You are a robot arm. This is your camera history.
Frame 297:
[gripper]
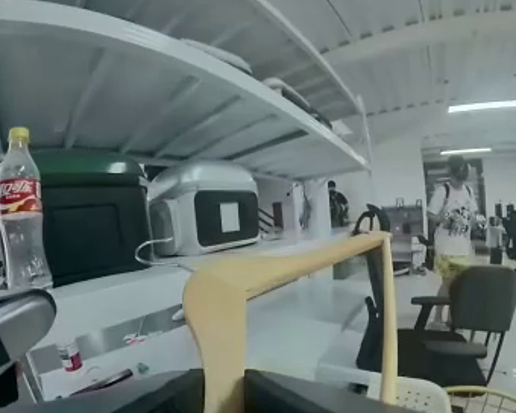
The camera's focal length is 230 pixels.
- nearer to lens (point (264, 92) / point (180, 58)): point (180, 58)
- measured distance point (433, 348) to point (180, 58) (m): 1.149
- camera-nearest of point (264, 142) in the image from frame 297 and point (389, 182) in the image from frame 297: point (264, 142) in the image from frame 297
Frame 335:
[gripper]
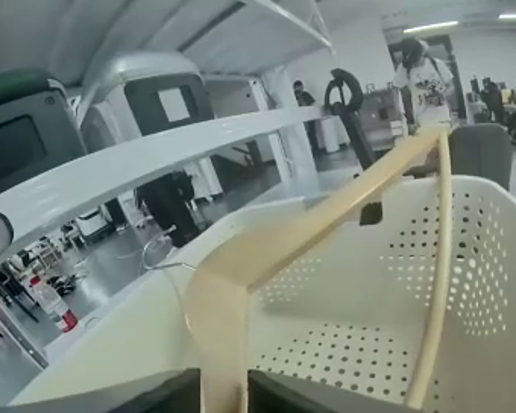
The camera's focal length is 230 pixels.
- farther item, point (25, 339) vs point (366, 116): point (366, 116)
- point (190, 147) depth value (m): 0.354
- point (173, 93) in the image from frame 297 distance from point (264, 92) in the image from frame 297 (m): 0.223
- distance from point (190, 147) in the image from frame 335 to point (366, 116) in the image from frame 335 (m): 4.938
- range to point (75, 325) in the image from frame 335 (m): 0.491
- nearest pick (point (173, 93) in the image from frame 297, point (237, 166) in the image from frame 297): point (173, 93) in the image from frame 297
